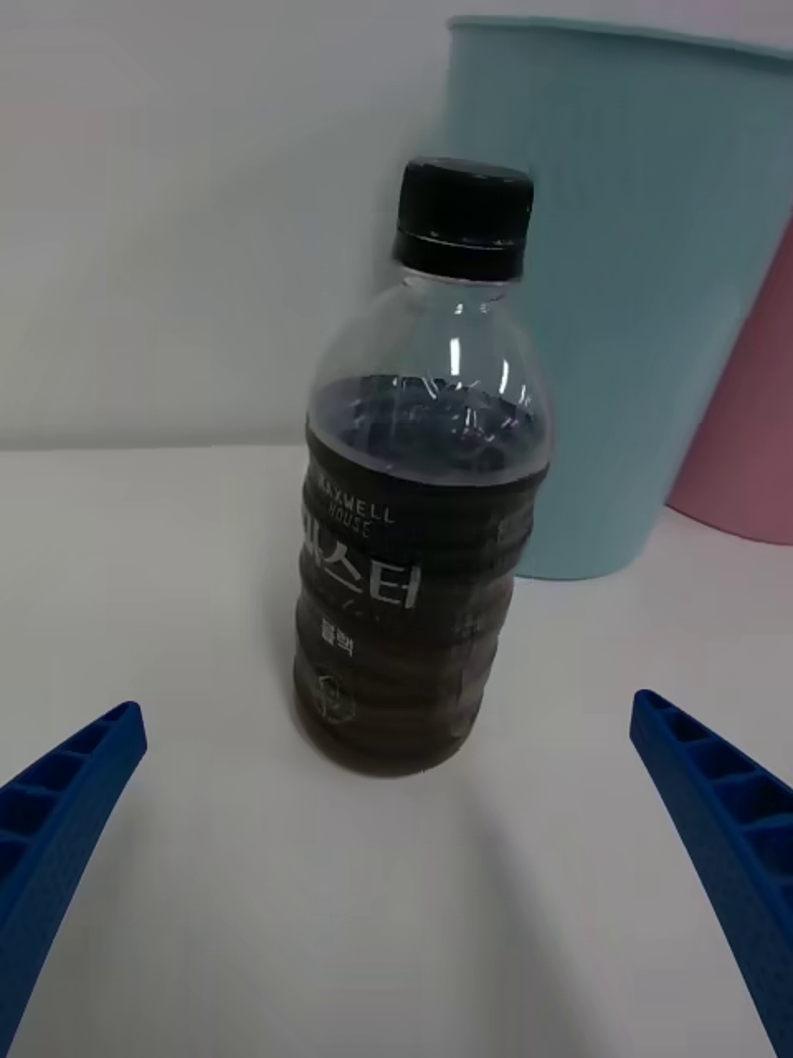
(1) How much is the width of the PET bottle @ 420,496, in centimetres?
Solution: 6.3 cm
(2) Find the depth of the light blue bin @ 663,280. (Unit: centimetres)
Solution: 25.2 cm
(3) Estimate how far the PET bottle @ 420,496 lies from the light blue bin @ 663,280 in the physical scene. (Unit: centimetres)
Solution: 16.4 cm
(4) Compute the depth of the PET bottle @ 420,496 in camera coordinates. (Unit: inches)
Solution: 6.2 in
